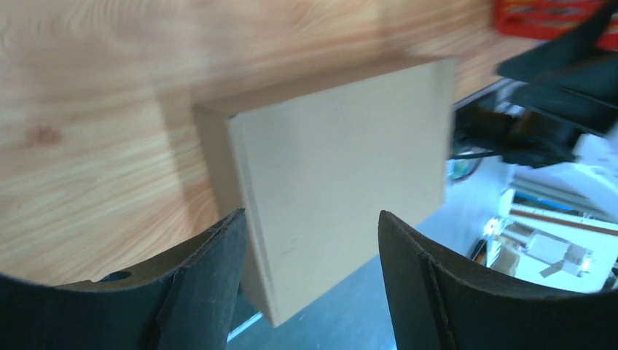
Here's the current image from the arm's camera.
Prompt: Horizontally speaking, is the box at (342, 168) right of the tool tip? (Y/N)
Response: Y

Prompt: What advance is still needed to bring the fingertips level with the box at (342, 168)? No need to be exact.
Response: approx. 0.09 metres

